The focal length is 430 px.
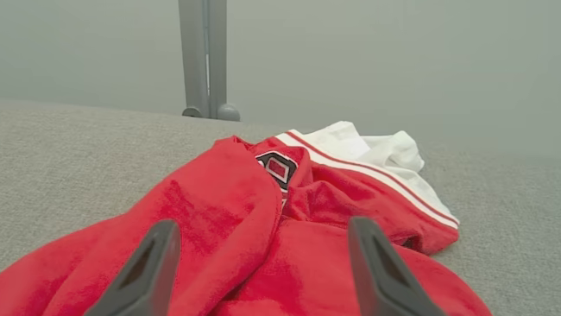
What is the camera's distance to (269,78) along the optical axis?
1.879 feet

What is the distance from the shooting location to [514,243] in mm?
290

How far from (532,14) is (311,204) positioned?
1.412 feet

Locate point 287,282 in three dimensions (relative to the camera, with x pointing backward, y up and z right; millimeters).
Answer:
(-192, -57, 3)

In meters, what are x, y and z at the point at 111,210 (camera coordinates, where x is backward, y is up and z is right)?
(-0.274, -0.035, -0.113)

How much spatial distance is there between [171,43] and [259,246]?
42.9cm

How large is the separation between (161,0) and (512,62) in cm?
43.7

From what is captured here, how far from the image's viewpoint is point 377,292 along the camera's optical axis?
84 millimetres

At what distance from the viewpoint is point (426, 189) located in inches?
11.79

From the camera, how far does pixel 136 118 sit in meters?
0.40

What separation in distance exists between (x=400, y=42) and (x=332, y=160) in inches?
12.43

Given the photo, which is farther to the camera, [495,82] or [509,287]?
[495,82]

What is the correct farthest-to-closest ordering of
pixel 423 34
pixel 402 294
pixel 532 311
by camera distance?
pixel 423 34, pixel 532 311, pixel 402 294

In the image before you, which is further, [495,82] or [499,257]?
[495,82]

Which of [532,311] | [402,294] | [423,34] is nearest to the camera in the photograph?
[402,294]

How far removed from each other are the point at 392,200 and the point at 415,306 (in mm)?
189

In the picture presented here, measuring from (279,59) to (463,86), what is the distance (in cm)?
23.7

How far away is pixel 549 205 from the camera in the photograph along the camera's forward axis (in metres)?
0.34

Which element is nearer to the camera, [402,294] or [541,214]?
[402,294]

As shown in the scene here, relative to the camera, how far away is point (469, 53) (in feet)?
1.79

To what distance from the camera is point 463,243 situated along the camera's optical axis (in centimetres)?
28.3

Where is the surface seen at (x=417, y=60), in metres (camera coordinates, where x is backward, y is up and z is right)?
(-0.554, 0.119, 0.169)

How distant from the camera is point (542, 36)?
1.748ft
